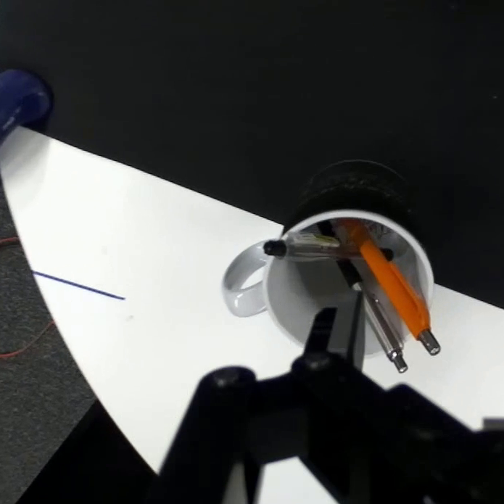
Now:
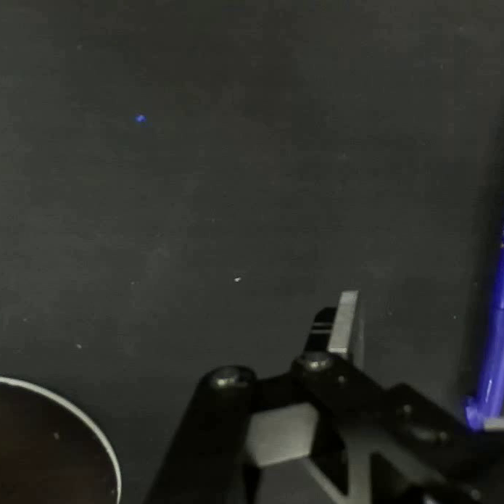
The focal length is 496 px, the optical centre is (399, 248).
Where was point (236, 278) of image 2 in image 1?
[493, 97]
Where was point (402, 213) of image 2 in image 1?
out of view
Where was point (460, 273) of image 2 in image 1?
out of view
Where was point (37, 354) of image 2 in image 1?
[385, 146]
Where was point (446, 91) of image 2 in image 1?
out of view
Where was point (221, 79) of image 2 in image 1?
out of view
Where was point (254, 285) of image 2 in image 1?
[502, 101]
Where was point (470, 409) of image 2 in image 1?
out of view
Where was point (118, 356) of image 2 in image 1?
[426, 146]
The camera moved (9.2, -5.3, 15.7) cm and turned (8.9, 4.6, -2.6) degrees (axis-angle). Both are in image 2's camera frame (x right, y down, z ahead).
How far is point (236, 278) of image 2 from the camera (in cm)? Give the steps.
In image 1: (493, 97)
Lens distortion: small
Corrected for the turn = (493, 97) rotated by (-8.9, -4.6, 2.6) degrees = (455, 183)
Shift in x = 455 − 236 = 219 px
Pixels from centre = 455 − 399 = 56 px
Depth = (focal length × move right − pixels from centre × move ahead) / shift = (496 × 9.2 − 56 × 15.7) / 219 = (4563.2 − 879.2) / 219 = 3684 / 219 = 16.8 cm
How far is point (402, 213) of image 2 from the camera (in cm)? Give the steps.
In image 1: out of view, so can't triangulate
Estimated depth ≈ 16.9 cm
